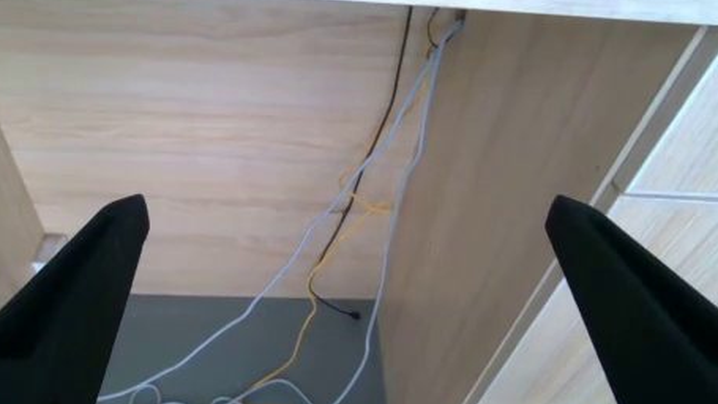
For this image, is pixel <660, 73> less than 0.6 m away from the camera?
Yes.

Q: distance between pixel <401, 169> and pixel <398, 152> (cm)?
Roughly 4.2 cm in a straight line.

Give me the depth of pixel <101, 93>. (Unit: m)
0.858 m from the camera.

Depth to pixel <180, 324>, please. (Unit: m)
Maybe 1.157 m.

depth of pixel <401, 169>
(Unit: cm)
Approximately 99.4 cm.

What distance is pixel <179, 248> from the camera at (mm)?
That's 1111 mm.

